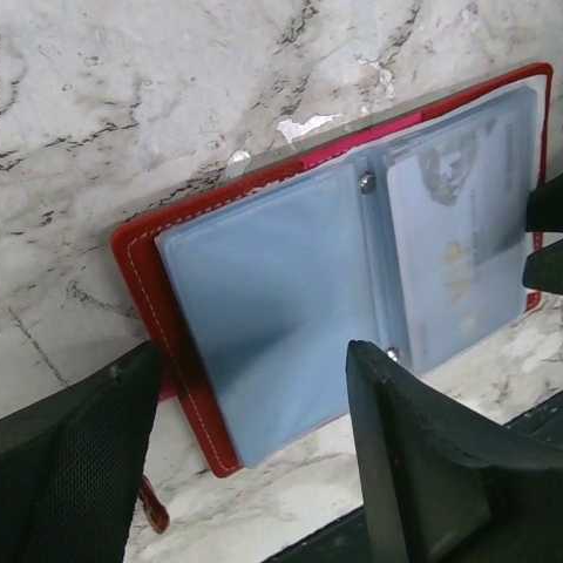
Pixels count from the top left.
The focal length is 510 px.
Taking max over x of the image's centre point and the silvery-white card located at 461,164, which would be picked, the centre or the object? the object
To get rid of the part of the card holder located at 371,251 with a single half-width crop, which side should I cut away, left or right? right
